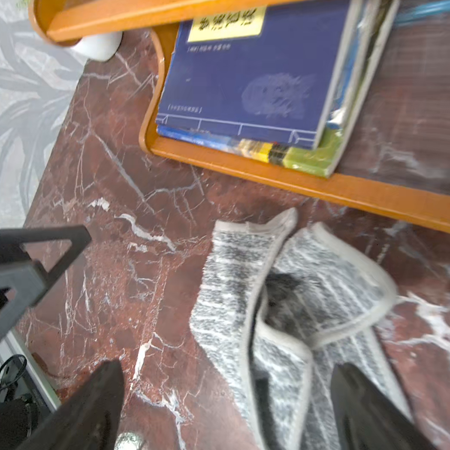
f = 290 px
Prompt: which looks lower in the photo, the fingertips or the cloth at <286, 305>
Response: In the photo, the fingertips appear lower than the cloth at <286, 305>.

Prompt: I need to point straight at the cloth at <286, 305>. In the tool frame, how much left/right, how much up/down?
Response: You'd move 4 centimetres right and 7 centimetres down.

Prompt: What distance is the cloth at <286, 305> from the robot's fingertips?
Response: I estimate 14 centimetres.

